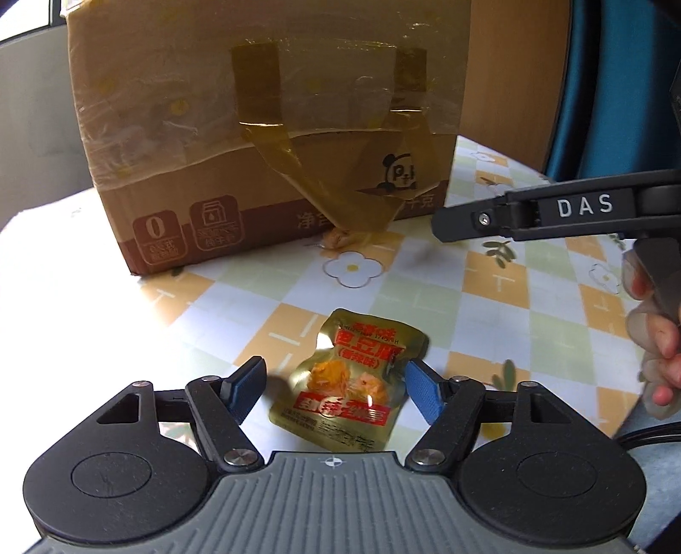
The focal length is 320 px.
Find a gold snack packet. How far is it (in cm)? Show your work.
Pixel: (347, 379)
Edges: (304, 360), (403, 402)
Apparent size = √((403 − 304)² + (402 − 360)²) = 108 px
Actual size ≈ 5.7 cm
Depth = focal length × actual size / apparent size = 320 × 5.7 / 108 = 16.9 cm
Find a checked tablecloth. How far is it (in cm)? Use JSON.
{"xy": [489, 298], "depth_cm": 21.0}
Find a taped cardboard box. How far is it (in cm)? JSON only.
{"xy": [264, 127], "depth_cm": 17.9}
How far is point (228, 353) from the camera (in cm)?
17.4
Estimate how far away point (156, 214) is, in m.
0.191
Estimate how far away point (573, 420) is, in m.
0.063
